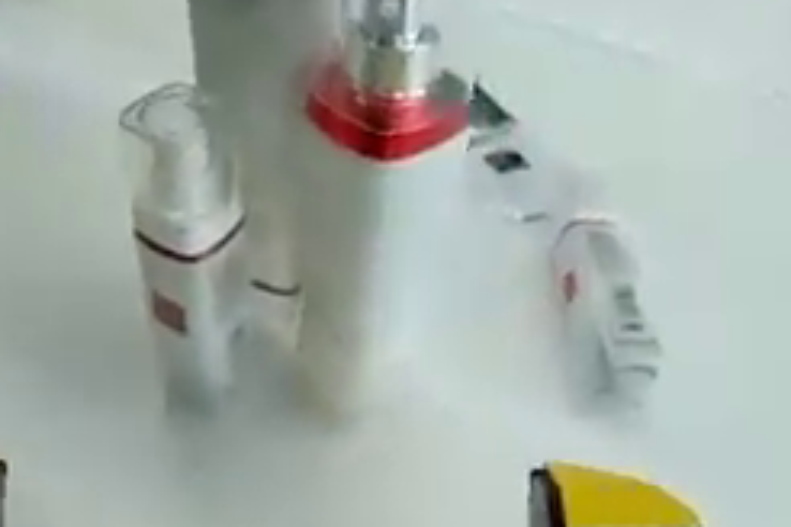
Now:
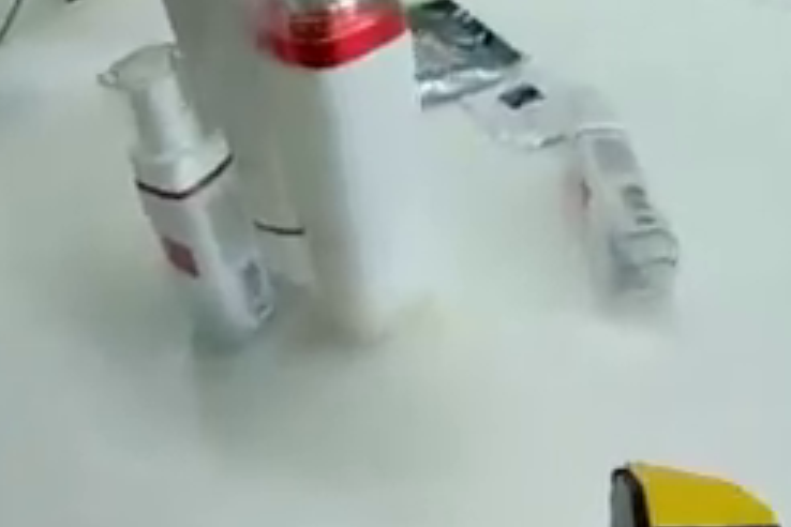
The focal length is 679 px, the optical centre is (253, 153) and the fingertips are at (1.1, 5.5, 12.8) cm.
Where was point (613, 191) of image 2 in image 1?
[604, 291]
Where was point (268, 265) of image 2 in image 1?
[253, 323]
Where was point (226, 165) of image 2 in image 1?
[238, 228]
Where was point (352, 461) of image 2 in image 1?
out of view
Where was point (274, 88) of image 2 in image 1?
[311, 157]
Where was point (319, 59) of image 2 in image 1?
[380, 150]
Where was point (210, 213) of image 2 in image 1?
[213, 277]
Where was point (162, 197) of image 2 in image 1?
[165, 255]
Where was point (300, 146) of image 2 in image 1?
[329, 225]
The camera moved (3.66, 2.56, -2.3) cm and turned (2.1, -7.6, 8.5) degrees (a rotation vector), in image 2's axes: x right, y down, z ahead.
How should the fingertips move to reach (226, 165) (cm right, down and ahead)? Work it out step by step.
Same point in image 1: (238, 228)
Lens distortion: small
With the camera's turn undone = (238, 228) rotated by (-2.1, 7.6, -8.5) degrees = (341, 249)
Disparity in x = 341 - 226 = 115 px
Pixels from centre = 341 - 253 = 88 px
Depth = (focal length × move right - pixels from centre × move ahead) / disparity = (679 × 3.66 - 88 × (-2.3)) / 115 = (2485.14 - (-202.4)) / 115 = 2687.54 / 115 = 23.4 cm
Right of the camera = (x - centre x) × depth / focal length = (226 - 253) × 23.4 / 679 = -0.9 cm
Down from the camera = (y - centre y) × depth / focal length = (165 - 153) × 23.4 / 679 = 0.4 cm
From the fingertips = (right, down, depth) - fingertips = (-0.9, 0.4, 23.4) - (1.1, 5.5, 12.8) = (-2.0, -5.1, 10.6) cm
Between the fingers? no
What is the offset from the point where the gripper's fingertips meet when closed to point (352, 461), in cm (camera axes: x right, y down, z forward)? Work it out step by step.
Same point in image 1: out of view, so can't triangulate
Estimated depth ≈ 21.1 cm
Right of the camera ≈ 3.3 cm
Down from the camera ≈ 10.4 cm
From the fingertips = (right, down, depth) - fingertips = (3.3, 10.4, 21.1) - (1.1, 5.5, 12.8) = (2.2, 4.9, 8.3) cm
Between the fingers? no
